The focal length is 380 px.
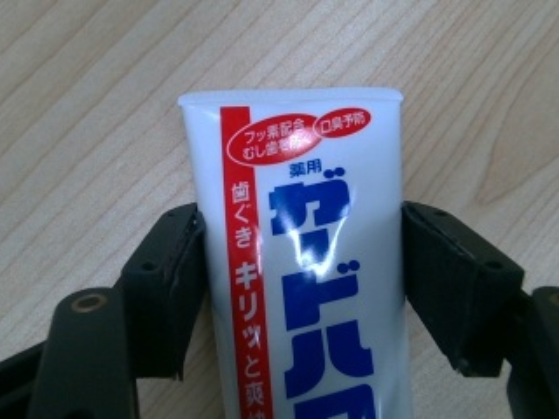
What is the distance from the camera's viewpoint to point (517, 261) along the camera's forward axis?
11.3cm

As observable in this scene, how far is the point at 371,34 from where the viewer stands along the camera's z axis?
113 mm

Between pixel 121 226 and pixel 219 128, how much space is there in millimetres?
40

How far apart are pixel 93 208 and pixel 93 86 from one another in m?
0.035

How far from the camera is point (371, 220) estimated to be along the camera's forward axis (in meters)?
0.083

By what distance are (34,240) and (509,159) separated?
139 mm

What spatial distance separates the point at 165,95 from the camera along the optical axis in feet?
0.354

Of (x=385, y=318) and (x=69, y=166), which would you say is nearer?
(x=385, y=318)

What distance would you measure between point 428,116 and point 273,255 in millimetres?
64

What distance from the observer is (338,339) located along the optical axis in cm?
7.8

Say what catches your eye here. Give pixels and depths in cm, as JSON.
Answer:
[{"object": "white toothpaste tube", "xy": [301, 262], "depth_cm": 9.0}]

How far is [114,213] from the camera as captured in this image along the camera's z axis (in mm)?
106

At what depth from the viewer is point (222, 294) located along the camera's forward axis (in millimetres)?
77

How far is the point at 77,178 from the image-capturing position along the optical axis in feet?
0.346

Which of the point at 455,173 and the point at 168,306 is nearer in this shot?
the point at 168,306

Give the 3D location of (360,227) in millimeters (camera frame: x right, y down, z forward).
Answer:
(18, 4, 85)

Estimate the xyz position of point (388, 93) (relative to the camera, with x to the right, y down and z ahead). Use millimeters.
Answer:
(29, -31, 104)

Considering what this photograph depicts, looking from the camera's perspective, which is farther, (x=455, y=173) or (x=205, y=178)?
(x=455, y=173)
